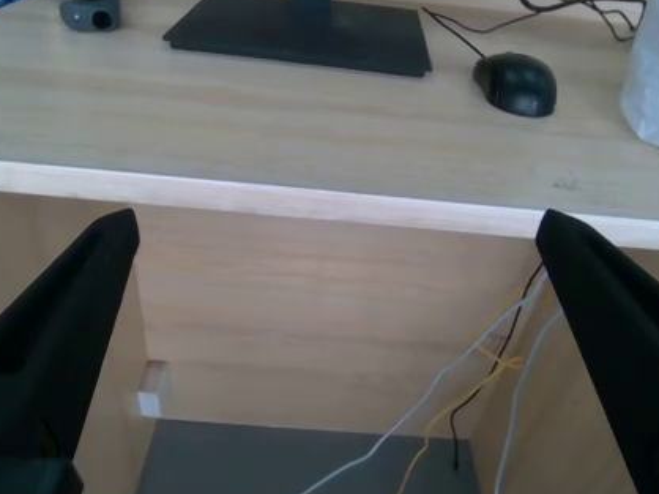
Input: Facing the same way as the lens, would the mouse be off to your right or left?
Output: Right.
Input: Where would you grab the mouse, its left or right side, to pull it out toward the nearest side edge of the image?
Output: Right.
